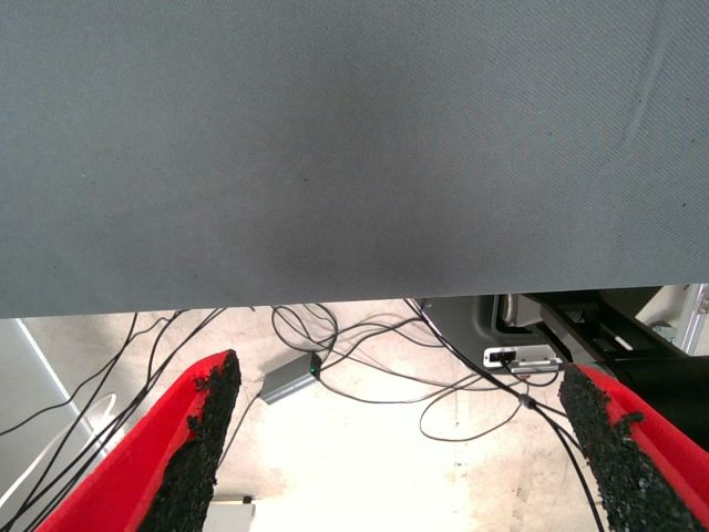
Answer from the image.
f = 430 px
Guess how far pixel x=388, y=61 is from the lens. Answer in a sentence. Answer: The distance between the lens and pixel x=388, y=61 is 15.4 centimeters.
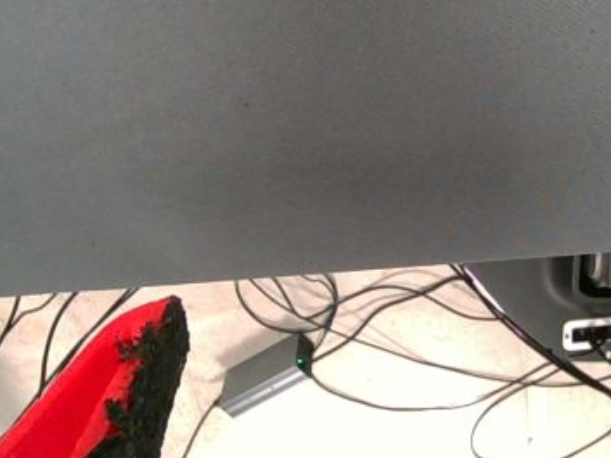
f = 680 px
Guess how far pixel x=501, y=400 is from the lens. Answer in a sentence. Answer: The distance between the lens and pixel x=501, y=400 is 148.3 centimeters.
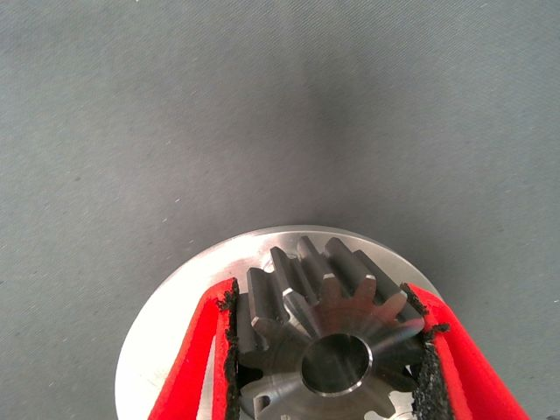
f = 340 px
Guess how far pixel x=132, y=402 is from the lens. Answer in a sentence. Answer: The distance between the lens and pixel x=132, y=402 is 11.8 centimeters.
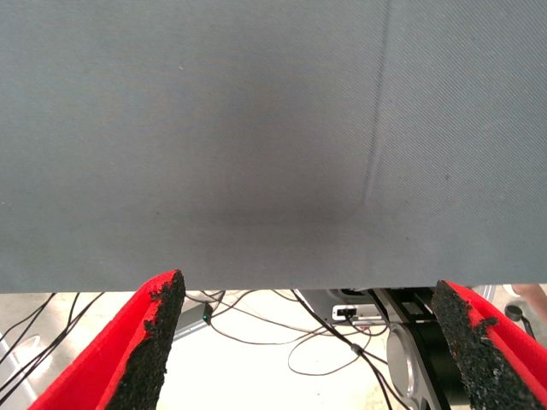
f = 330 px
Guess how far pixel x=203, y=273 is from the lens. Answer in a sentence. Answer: The distance between the lens and pixel x=203, y=273 is 22.9 centimeters.
